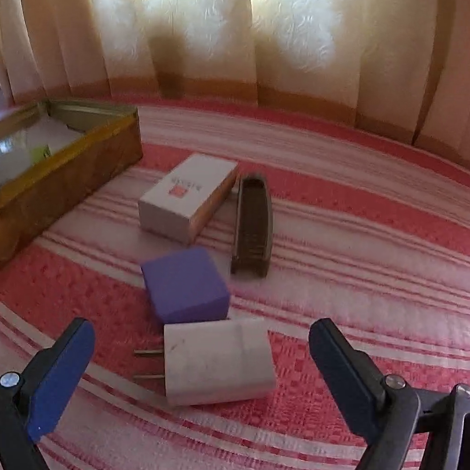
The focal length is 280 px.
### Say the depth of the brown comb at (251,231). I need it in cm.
Looks like 17.9 centimetres.

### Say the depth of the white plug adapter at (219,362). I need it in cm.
Looks like 11.2 centimetres.

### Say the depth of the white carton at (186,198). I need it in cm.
Looks like 18.3 centimetres.

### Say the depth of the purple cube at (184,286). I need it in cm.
Looks like 14.2 centimetres.

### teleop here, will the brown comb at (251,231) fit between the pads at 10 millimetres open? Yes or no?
no

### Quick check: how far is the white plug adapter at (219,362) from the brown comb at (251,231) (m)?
My estimate is 0.092 metres.

